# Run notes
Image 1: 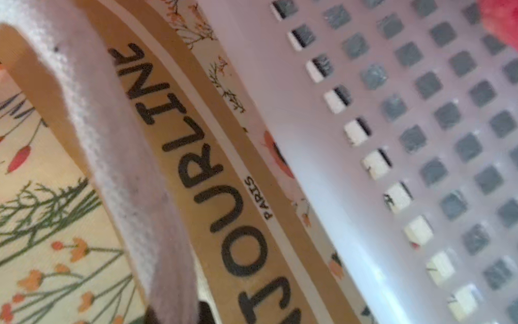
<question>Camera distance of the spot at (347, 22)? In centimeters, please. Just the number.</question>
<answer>11.3</answer>
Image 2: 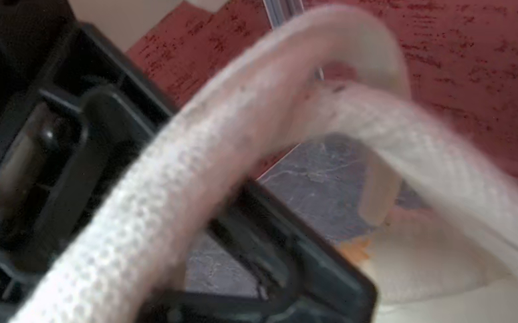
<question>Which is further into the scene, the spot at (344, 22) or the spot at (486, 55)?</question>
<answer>spot at (486, 55)</answer>
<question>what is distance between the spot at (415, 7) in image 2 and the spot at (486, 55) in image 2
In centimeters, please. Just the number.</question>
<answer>8.1</answer>
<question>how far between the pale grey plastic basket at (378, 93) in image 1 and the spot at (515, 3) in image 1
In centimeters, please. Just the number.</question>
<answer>3.6</answer>
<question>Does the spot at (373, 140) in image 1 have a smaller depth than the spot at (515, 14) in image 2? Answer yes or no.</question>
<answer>yes</answer>
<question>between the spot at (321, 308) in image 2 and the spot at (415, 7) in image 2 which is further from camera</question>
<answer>spot at (415, 7) in image 2</answer>
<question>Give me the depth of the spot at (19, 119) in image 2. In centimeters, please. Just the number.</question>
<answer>8.3</answer>
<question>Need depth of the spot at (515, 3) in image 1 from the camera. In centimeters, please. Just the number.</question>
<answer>10.5</answer>
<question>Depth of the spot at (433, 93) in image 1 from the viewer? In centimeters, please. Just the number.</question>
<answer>12.0</answer>
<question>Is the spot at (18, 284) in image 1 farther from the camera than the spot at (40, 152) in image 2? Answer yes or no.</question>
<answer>yes</answer>
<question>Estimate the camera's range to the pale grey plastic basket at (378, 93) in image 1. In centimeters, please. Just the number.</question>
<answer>11.4</answer>
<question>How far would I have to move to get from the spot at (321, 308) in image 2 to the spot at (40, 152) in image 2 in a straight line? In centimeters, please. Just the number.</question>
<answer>6.2</answer>
